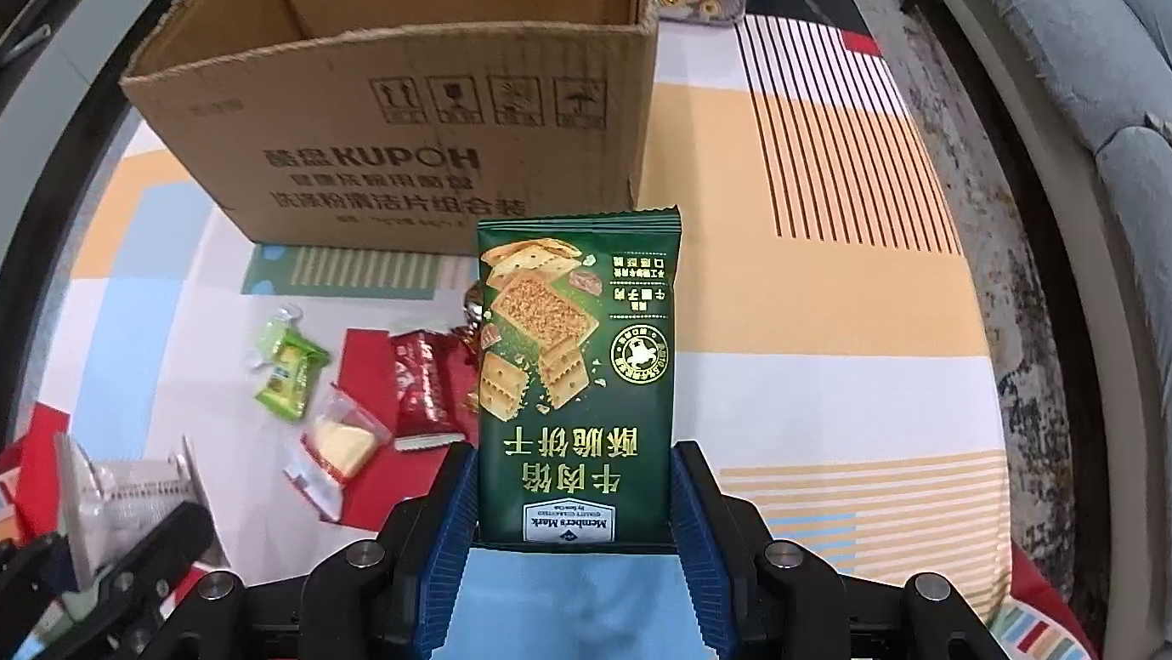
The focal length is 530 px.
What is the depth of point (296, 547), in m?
0.228
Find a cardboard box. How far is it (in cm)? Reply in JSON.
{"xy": [406, 67], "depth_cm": 15.4}
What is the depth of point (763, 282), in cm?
27.6
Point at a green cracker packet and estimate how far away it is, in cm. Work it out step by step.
Position in the image: (576, 332)
Edge pixels: (579, 216), (580, 546)
Apparent span = √((580 − 579)² + (546 − 216)²) = 330 px
Actual span ≈ 8.1 cm
Distance from the camera = focal length × actual span / apparent span = 530 × 8.1 / 330 = 13.0 cm
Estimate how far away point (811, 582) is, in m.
0.069
